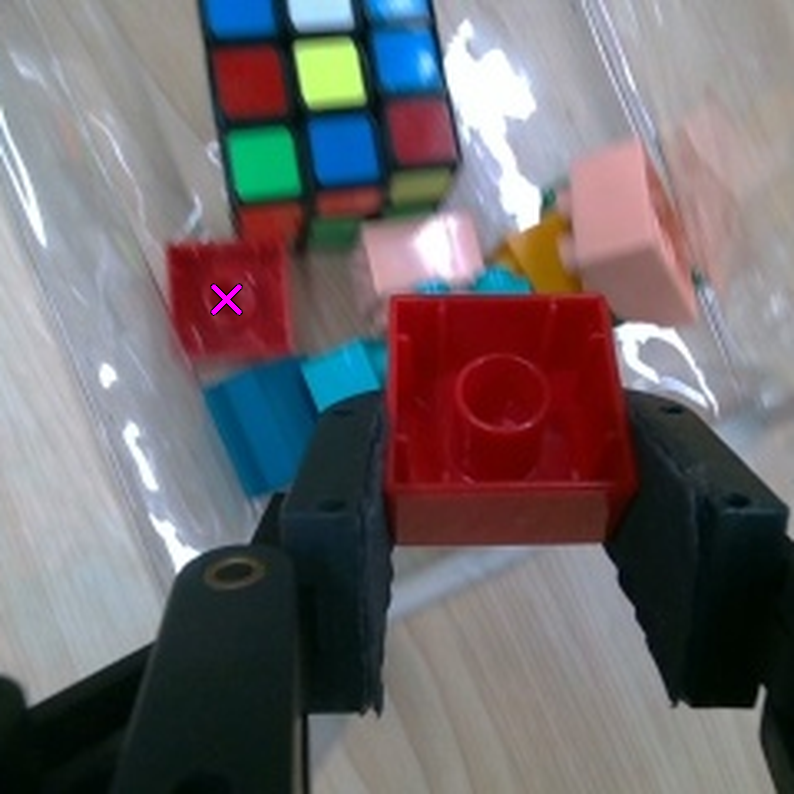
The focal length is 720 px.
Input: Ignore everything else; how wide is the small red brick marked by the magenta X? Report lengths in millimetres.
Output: Approx. 31 millimeters.
